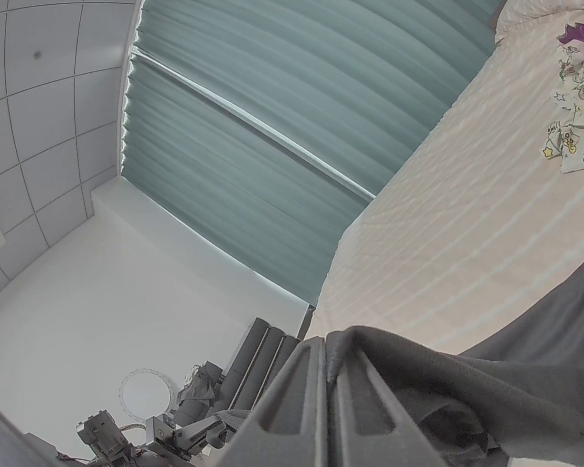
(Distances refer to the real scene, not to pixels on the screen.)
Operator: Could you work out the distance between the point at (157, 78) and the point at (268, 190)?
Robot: ~4.8 feet
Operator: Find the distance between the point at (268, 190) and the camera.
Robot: ~7.0 feet
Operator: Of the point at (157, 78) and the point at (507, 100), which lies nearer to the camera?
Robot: The point at (507, 100)
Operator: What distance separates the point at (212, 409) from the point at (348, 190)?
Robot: ~6.9 feet
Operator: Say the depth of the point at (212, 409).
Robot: ~5.8 feet
